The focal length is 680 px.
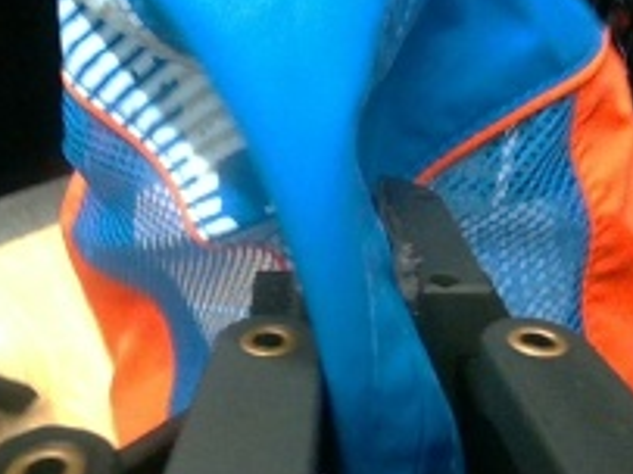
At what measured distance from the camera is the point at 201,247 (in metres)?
0.121

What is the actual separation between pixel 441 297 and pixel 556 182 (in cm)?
6.2

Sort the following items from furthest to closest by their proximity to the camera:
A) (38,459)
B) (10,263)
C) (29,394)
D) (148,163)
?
1. (10,263)
2. (29,394)
3. (148,163)
4. (38,459)

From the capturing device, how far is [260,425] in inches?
2.41

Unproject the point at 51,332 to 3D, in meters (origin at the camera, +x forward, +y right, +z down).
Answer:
(0.573, -0.226, 0.081)

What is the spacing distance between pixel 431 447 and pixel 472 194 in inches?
2.66

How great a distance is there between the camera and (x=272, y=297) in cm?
9.1

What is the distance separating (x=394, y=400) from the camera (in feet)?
0.243

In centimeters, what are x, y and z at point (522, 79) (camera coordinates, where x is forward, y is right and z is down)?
(13.4, 4.0, -3.1)

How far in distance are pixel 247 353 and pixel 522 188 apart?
7.9 cm

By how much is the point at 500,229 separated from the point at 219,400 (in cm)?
8.1

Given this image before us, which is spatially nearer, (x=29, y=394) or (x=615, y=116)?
(x=615, y=116)

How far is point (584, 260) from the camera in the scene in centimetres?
13.2

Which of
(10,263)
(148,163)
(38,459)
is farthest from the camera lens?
(10,263)

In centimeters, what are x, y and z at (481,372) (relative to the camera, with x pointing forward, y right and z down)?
(7.3, 1.7, 1.4)

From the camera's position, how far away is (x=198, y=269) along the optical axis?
123mm

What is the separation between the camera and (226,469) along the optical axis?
0.185 ft

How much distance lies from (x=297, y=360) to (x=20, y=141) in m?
1.772

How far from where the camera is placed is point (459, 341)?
8.2 centimetres

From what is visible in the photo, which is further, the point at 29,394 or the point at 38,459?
the point at 29,394

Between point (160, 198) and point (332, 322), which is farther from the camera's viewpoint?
point (160, 198)

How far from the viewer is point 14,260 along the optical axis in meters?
0.643
